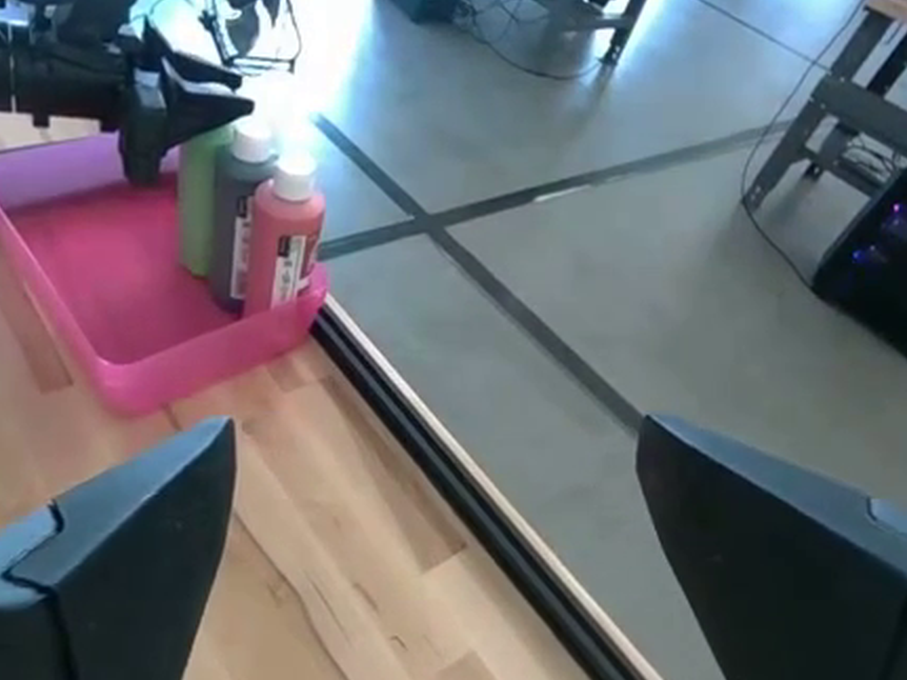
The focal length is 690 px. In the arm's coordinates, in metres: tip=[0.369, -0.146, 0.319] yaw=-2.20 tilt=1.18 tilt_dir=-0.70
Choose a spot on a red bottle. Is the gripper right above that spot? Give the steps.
Red bottle: at (289, 201)
Spot straight below the gripper: below the image
Error right in the image ≈ -0.051 m
Error up in the image ≈ 0.333 m
Image right, in the arm's axes = (cos(yaw), sin(yaw)) = (cos(-2.20), sin(-2.20)) = (-0.589, -0.808)
Image up, in the arm's axes = (-sin(yaw), cos(yaw)) = (0.808, -0.589)
Move = error right × image right + error up × image up = -0.051 × (-0.589, -0.808) + 0.333 × (0.808, -0.589) = (0.299, -0.155) m
New position = tip + move = (0.369, -0.146) + (0.299, -0.155) = (0.668, -0.301) m
Length of the move = √(0.299² + (-0.155)²) = 0.337 m
Lined up (within 0.02 m)? 0.337 ≥ 0.02, so no
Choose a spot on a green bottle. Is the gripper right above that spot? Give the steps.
Green bottle: at (198, 148)
Spot straight below the gripper: below the image
Error right in the image ≈ -0.123 m
Error up in the image ≈ 0.389 m
Image right, in the arm's axes = (cos(yaw), sin(yaw)) = (cos(-2.20), sin(-2.20)) = (-0.589, -0.808)
Image up, in the arm's axes = (-sin(yaw), cos(yaw)) = (0.808, -0.589)
Move = error right × image right + error up × image up = -0.123 × (-0.589, -0.808) + 0.389 × (0.808, -0.589) = (0.387, -0.130) m
New position = tip + move = (0.369, -0.146) + (0.387, -0.130) = (0.756, -0.276) m
Length of the move = √(0.387² + (-0.130)²) = 0.408 m
Lined up (within 0.02 m)? 0.408 ≥ 0.02, so no
